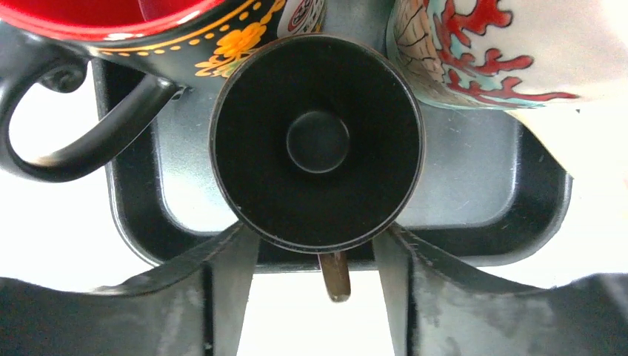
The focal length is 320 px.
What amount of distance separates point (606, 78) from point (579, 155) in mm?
75

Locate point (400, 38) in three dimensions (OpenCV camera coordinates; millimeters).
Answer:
(37, -63, 140)

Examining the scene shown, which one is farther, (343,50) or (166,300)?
(343,50)

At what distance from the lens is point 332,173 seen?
0.529 feet

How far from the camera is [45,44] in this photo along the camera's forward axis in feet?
0.267

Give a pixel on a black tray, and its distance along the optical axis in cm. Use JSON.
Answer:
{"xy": [473, 185], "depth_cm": 18.8}

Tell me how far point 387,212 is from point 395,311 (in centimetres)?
3.5

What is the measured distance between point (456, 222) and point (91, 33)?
0.624ft

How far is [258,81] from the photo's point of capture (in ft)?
0.345

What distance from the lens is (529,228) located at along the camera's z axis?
17.9 cm

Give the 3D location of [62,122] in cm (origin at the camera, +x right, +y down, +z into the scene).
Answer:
(-14.7, -3.4, 18.3)

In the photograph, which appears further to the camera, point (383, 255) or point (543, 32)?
point (383, 255)

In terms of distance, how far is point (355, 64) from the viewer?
0.103 meters

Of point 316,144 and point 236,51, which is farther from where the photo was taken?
point 316,144

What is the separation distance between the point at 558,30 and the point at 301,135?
0.393ft

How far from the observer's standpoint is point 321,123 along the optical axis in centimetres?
16.3

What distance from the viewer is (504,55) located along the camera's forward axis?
7.6 cm

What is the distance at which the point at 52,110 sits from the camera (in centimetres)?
18.2
